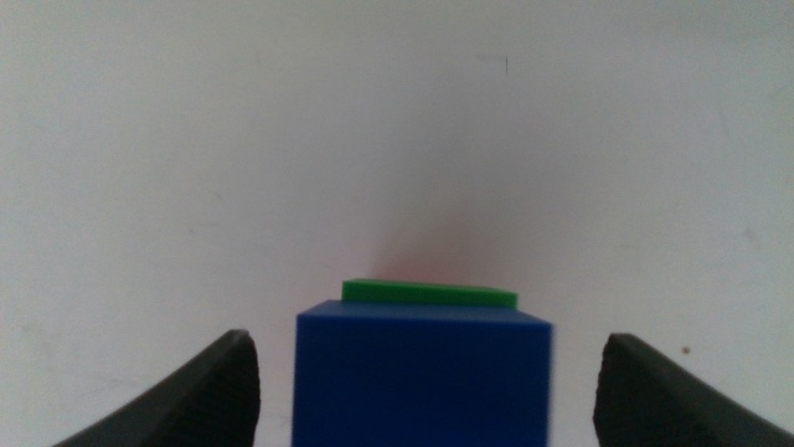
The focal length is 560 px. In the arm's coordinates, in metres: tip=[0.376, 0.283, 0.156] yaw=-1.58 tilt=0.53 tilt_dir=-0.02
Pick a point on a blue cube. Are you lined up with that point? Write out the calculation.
Blue cube: pixel (422, 378)
Going straight down, the gripper lands at: (421, 375)
Offset right in the picture ~ 0.000 m
Offset up in the picture ~ -0.001 m
Picture right, in the arm's axes = (cos(yaw), sin(yaw)) = (cos(-1.58), sin(-1.58)) = (-0.009, -1.000)
Picture up, in the arm's axes = (-sin(yaw), cos(yaw)) = (1.000, -0.009)
Move = offset right * picture right + offset up * picture up = 0.000 * (-0.009, -1.000) + (-0.001) * (1.000, -0.009) = (-0.001, 0.000) m
Goal = tip + move = (0.376, 0.283) + (-0.001, 0.000) = (0.375, 0.283) m
Distance to move = sqrt((-0.001)**2 + 0.000**2) = 0.001 m
Lined up (within 0.02 m)? 0.001 < 0.02, so yes
